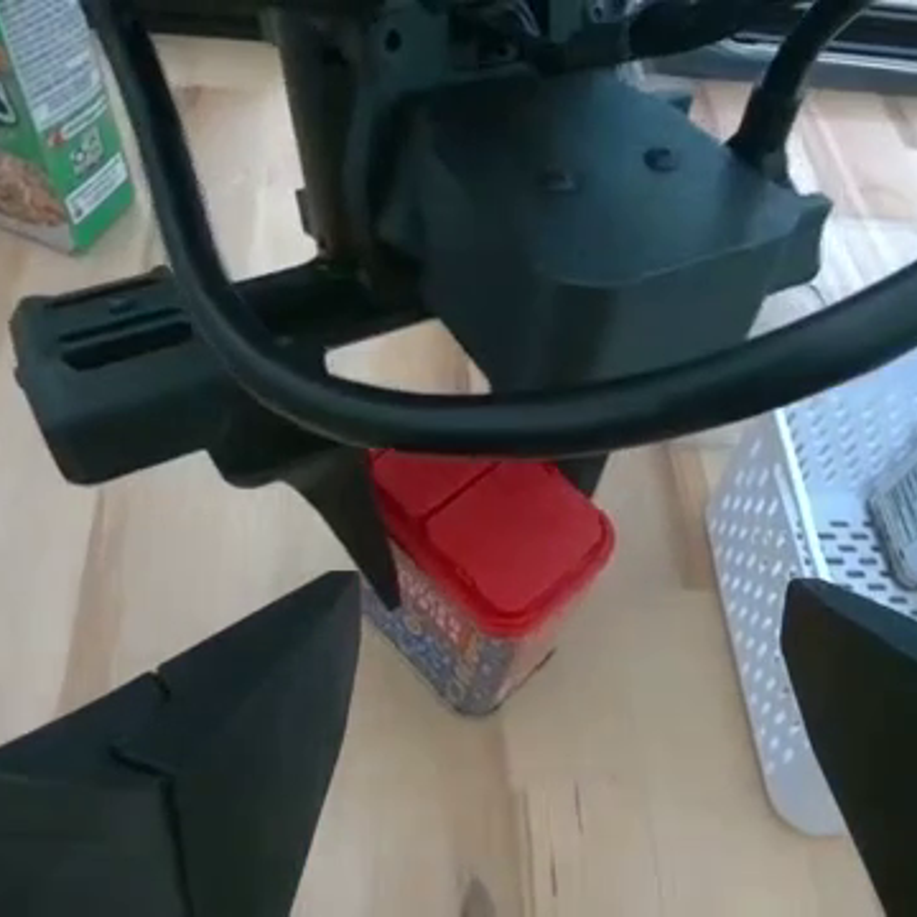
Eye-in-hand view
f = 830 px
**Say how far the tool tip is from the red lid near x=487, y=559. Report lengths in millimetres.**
103 mm.

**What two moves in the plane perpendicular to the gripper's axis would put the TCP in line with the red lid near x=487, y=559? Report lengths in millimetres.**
Left by 16 mm, down by 41 mm.

